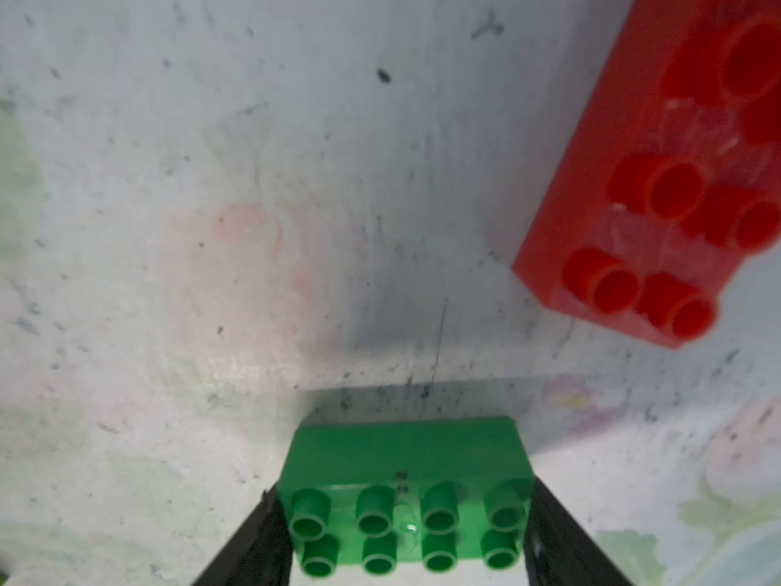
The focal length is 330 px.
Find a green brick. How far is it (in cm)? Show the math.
Position in the image: (389, 491)
Opposite edges: (282, 503), (531, 491)
Span in the image = √((531 − 282)² + (503 − 491)²) = 249 px
Physical span ≈ 6.0 cm
Depth = focal length × physical span / span in the image = 330 × 6.0 / 249 = 8.0 cm
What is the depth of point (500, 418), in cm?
9.5
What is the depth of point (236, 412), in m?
0.096
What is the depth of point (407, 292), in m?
0.081
